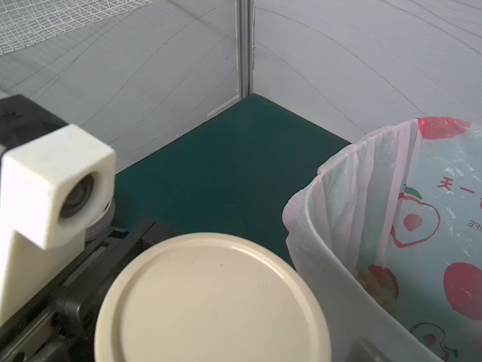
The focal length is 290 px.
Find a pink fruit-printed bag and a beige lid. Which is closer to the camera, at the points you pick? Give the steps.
Pink fruit-printed bag: at (474, 221), depth: about 28.5 cm
Beige lid: at (213, 341), depth: about 9.4 cm
Comparison: 9.4 < 28.5
Answer: beige lid
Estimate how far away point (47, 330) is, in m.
0.126
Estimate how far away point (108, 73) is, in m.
0.620
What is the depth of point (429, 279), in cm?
32.2
